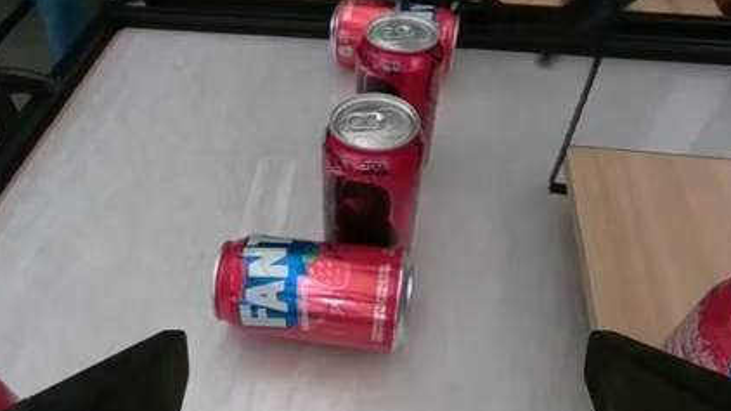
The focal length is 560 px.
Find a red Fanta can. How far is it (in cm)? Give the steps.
Position in the image: (401, 56)
Endpoints: (358, 70), (438, 82)
Size in pixels = sqrt((438 - 358)**2 + (82 - 70)**2) = 81 px
True size ~ 6.0 cm
Distance = focal length * true size / size in pixels = 560 * 6.0 / 81 = 41.5 cm
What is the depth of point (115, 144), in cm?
51.4
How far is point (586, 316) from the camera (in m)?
0.39
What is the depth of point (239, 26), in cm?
63.1
